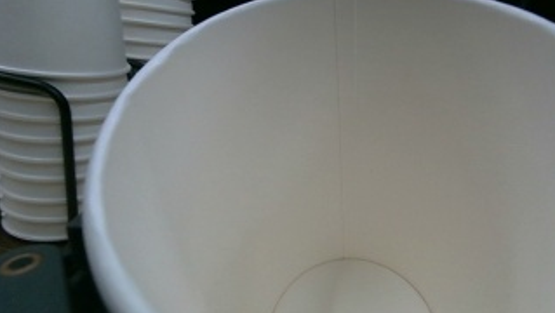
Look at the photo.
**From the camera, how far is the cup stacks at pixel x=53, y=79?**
24.1 cm

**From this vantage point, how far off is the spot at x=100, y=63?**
25.7 cm

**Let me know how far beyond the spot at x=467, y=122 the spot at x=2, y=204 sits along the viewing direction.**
18.3 cm

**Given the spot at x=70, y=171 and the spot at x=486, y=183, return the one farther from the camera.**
the spot at x=70, y=171

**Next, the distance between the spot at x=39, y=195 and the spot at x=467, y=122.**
27.2 cm

